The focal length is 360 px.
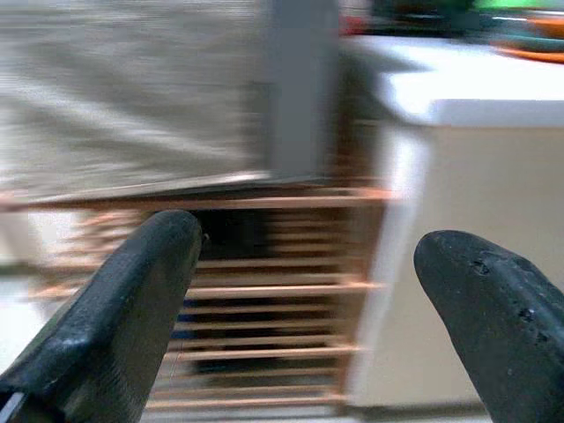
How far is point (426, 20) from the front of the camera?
890mm

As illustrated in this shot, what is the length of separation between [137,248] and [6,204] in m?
0.491

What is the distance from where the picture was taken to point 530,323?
61 mm

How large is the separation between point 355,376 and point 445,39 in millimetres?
818

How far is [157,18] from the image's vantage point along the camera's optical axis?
0.374m

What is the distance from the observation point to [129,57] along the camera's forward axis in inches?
15.27

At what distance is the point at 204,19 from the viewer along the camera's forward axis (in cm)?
38.3

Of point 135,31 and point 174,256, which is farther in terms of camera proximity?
point 135,31

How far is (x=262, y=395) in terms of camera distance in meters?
0.866

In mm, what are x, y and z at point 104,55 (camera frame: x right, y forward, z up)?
(-192, 383, 163)

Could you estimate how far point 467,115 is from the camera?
0.424m

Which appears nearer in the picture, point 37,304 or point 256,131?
point 256,131

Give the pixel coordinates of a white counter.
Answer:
(493, 84)

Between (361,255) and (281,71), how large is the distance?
324 millimetres

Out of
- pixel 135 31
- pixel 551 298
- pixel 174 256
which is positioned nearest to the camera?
pixel 551 298

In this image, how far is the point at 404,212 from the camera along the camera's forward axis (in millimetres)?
501

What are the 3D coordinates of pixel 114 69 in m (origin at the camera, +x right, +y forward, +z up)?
(-0.185, 0.391, 0.151)

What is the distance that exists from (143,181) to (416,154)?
0.354m
